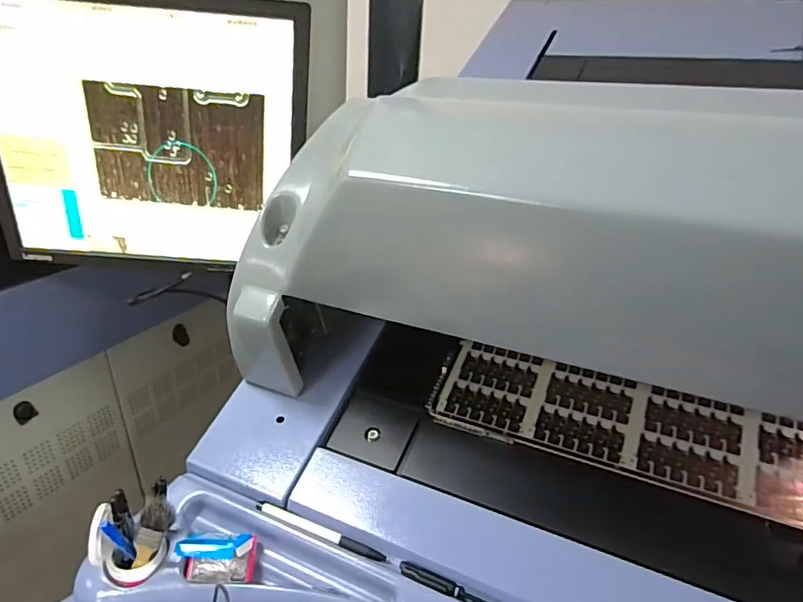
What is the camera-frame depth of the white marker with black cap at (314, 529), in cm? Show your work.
Opposite edges: (256, 506), (386, 562)
Physical span parallel to the image plane ~ 13.2 cm
Span in the image = sqrt((386 - 256)**2 + (562 - 506)**2) = 142 px
Focal length ~ 530 px
Depth = focal length * physical span / span in the image = 530 * 13.2 / 142 = 49.3 cm
